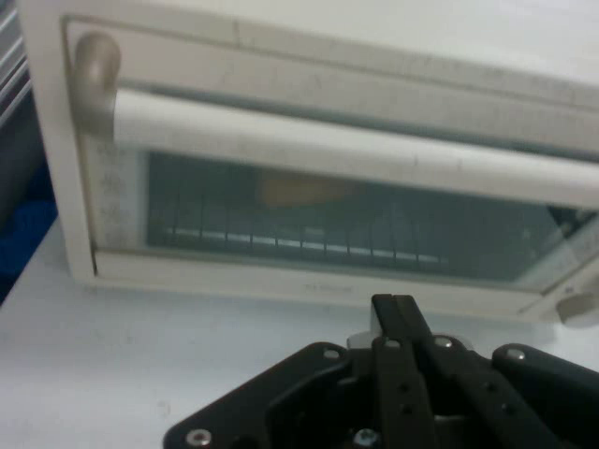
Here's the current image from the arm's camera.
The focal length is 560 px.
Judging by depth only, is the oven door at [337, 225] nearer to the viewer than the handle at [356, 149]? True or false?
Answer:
false
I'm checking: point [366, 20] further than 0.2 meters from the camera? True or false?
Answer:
true
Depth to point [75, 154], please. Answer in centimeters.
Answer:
34.3
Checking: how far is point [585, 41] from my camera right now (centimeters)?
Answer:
32.0
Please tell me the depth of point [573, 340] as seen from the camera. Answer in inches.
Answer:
23.0
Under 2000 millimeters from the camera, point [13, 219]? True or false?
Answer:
true
